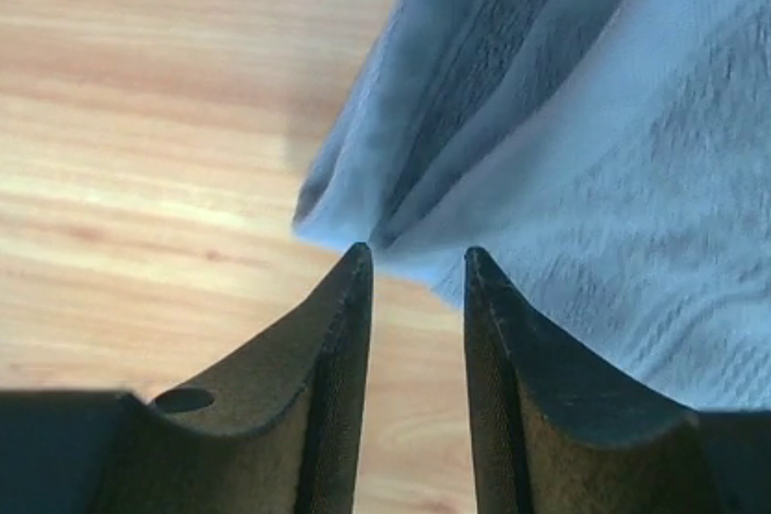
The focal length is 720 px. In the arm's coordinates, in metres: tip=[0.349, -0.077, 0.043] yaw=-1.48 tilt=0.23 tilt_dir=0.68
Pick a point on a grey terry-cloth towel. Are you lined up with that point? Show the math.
Grey terry-cloth towel: pixel (683, 69)
Where the gripper would land: (424, 226)
Error right in the picture ≈ 0.048 m
Error up in the picture ≈ 0.039 m
Picture right, in the arm's axes = (cos(yaw), sin(yaw)) = (cos(-1.48), sin(-1.48)) = (0.091, -0.996)
Picture up, in the arm's axes = (-sin(yaw), cos(yaw)) = (0.996, 0.091)
Move = error right × picture right + error up × picture up = 0.048 × (0.091, -0.996) + 0.039 × (0.996, 0.091) = (0.043, -0.044) m
New position = tip + move = (0.349, -0.077) + (0.043, -0.044) = (0.392, -0.121) m
Distance to move = √(0.043² + (-0.044)²) = 0.062 m
Lined up (within 0.02 m)? 0.062 ≥ 0.02, so no
